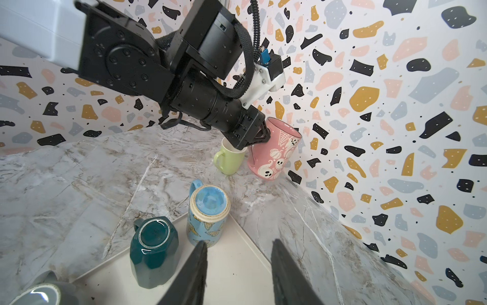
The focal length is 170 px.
**Question:** In a frame centered on the pink mug at x=269, y=155 with image x pointing right, is the x coordinate of the teal mug at x=154, y=257 negative or positive?
**Answer:** negative

**Question:** Which is safer from a crop that removes the bottom part of the photo, the teal mug at x=154, y=257 or the pink mug at x=269, y=155?
**Answer:** the pink mug

**Question:** Were this image turned on its side counterclockwise, would the teal mug at x=154, y=257 be shown above or below the pink mug at x=269, y=155?
**Answer:** below

